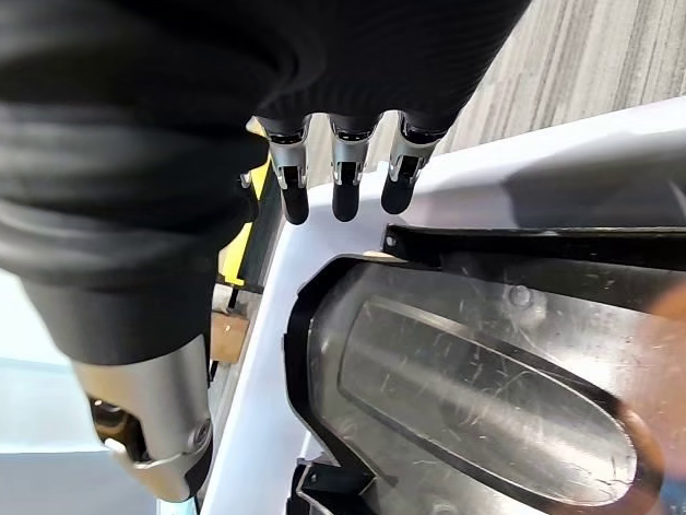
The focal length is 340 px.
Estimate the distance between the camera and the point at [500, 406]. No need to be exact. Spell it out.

one hundred fifty-five millimetres

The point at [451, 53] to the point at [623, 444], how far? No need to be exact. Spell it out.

one hundred forty-nine millimetres

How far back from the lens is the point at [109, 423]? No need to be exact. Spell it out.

seventy millimetres

